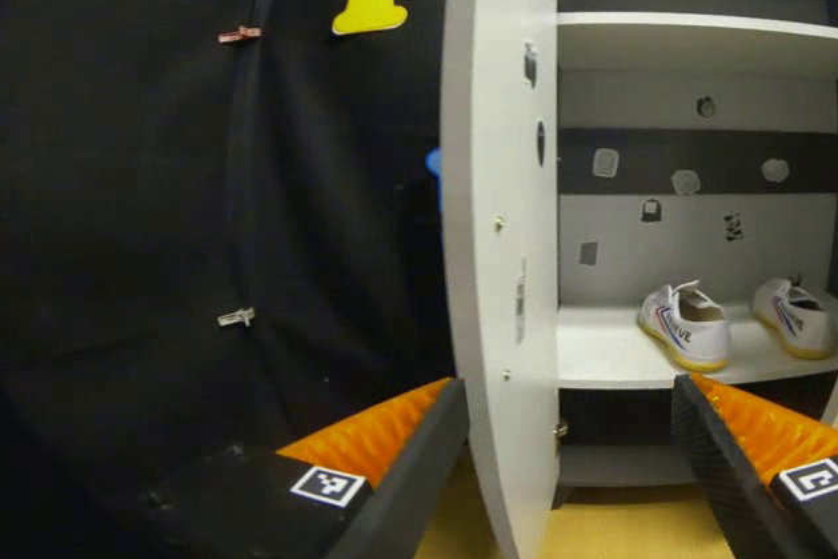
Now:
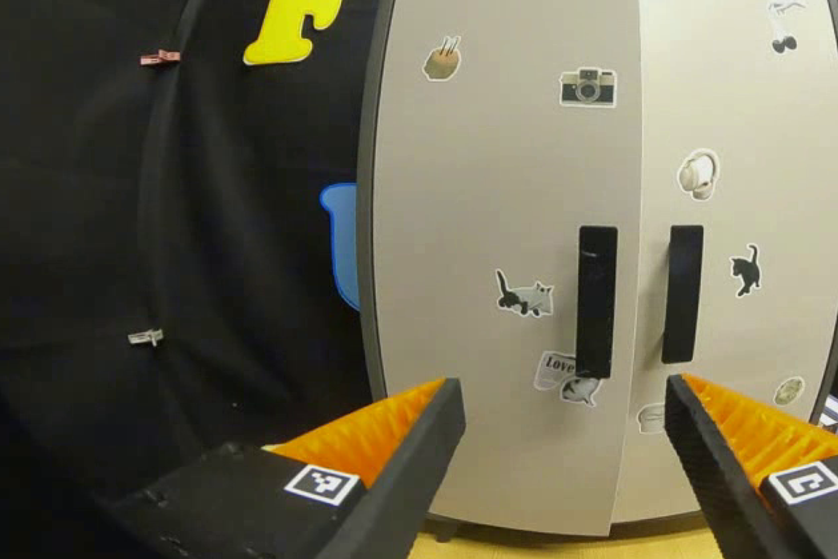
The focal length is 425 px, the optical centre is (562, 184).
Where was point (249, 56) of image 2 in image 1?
[339, 26]
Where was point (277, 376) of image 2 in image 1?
[377, 346]
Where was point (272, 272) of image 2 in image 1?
[375, 241]
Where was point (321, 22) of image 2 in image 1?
out of view
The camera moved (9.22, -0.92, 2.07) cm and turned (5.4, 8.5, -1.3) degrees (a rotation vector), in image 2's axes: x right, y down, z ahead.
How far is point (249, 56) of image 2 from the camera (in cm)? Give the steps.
In image 1: (339, 26)
Lens distortion: too large to triangulate
Estimated depth ≈ 72.2 cm
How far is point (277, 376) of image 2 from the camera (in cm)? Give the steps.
In image 1: (377, 346)
Lens distortion: too large to triangulate
Estimated depth ≈ 71.7 cm
